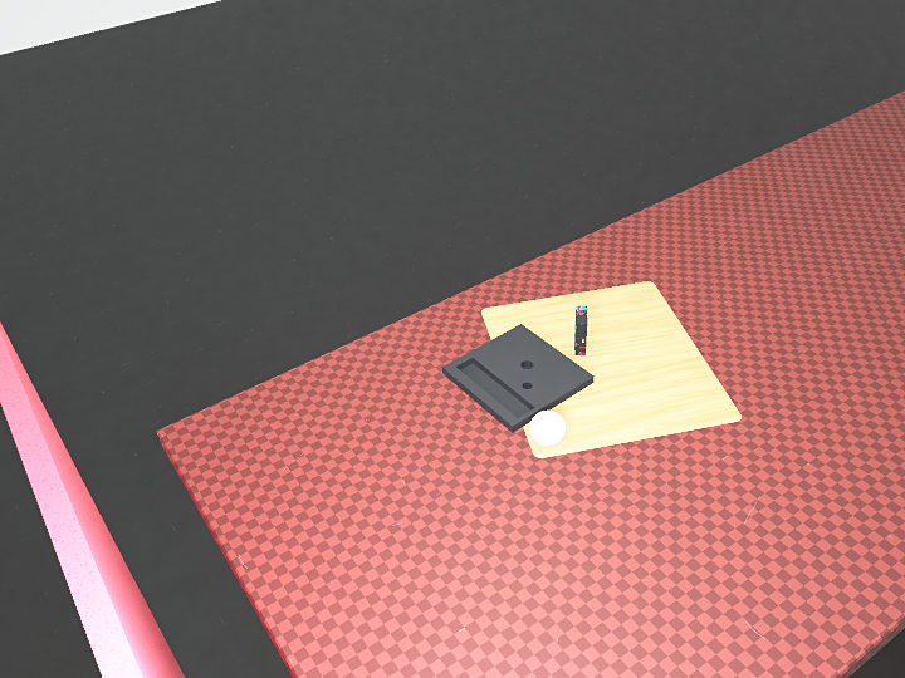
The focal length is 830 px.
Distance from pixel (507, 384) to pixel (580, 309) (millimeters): 141
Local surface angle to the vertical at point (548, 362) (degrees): 90
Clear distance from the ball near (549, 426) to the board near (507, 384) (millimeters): 17
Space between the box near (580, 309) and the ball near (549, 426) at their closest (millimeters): 137
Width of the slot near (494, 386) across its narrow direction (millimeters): 28
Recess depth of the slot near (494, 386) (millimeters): 10
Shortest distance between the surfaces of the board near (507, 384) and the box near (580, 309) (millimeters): 18
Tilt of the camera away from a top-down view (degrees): 50
